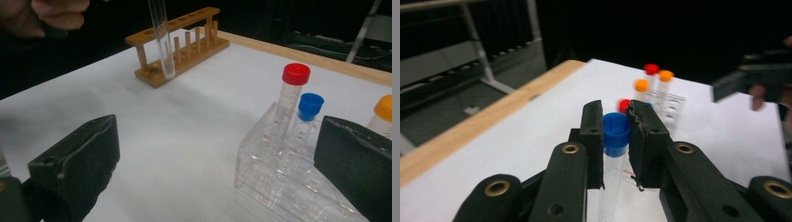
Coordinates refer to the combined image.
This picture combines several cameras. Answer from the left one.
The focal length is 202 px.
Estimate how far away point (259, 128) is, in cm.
19.6
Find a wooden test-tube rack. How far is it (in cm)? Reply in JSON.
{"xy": [187, 59], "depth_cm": 43.2}
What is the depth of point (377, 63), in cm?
152.0
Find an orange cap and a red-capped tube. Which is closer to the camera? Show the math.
Orange cap: at (383, 108), depth ≈ 14.1 cm
Red-capped tube: at (297, 75), depth ≈ 16.5 cm
Depths: 14.1 < 16.5
Closer to the camera: orange cap
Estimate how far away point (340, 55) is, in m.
1.663
